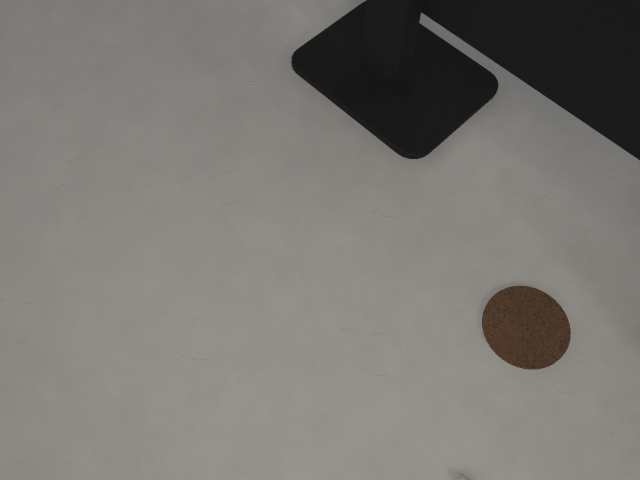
In terms of depth, which comes first from the camera: the coaster at (x=526, y=327) or the monitor at (x=454, y=86)?
Answer: The coaster is the nearer one.
In terms of depth, which comes first from the camera: the surface at (x=470, y=34) or the surface at (x=473, y=73)?
Answer: The surface at (x=470, y=34) is the nearer one.
In terms of depth, which comes first from the camera: the surface at (x=550, y=97) or the surface at (x=441, y=57)?
Answer: The surface at (x=550, y=97) is the nearer one.
In terms of depth, which comes first from the camera: the surface at (x=106, y=372) or the surface at (x=388, y=114)?
Answer: The surface at (x=106, y=372) is the nearer one.
